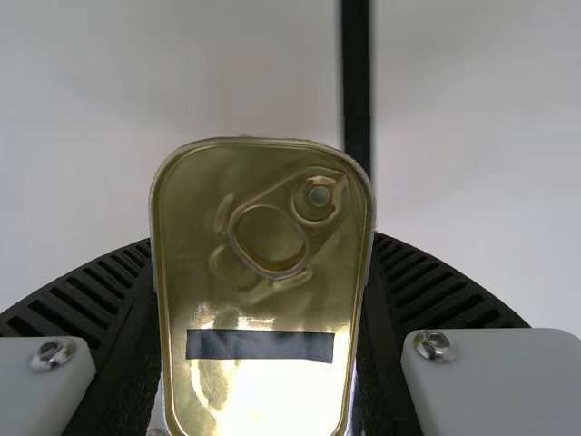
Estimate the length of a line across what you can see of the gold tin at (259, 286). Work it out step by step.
True span ≈ 5.2 cm
Opposite edges: (156, 286), (363, 286)
Apparent span = 363 - 156 = 207 px
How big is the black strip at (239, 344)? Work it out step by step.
True span ≈ 3.8 cm
Opposite edges: (187, 343), (332, 347)
Apparent span = sqrt((332 - 187)^2 + (347 - 343)^2) = 145 px
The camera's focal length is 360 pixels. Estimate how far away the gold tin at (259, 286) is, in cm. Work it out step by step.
Distance from the camera = focal length * true span / apparent span = 360 * 5.2 / 207 = 9.0 cm
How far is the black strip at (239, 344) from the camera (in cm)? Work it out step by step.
Distance from the camera = focal length * true span / apparent span = 360 * 3.8 / 145 = 9.4 cm
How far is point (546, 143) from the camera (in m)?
0.196
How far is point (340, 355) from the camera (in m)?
0.094
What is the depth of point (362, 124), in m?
0.203
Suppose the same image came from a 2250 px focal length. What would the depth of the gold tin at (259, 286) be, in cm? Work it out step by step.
Distance from the camera = focal length * true span / apparent span = 2250 * 5.2 / 207 = 56.5 cm
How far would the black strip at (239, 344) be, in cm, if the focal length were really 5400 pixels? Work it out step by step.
Distance from the camera = focal length * true span / apparent span = 5400 * 3.8 / 145 = 141.5 cm
